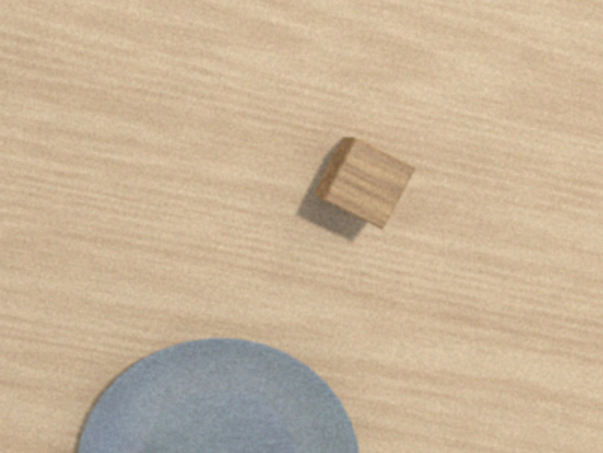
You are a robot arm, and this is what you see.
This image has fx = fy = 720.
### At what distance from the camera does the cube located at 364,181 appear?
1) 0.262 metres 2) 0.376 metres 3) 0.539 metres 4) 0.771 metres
2

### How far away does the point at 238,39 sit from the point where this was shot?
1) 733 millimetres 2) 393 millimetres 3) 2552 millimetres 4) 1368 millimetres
2

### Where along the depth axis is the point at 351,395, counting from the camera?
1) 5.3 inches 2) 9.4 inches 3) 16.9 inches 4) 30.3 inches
3

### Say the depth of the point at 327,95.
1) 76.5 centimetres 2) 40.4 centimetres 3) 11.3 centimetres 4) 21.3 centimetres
2

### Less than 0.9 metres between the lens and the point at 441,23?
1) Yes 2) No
1

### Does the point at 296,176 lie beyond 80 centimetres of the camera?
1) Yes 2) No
2

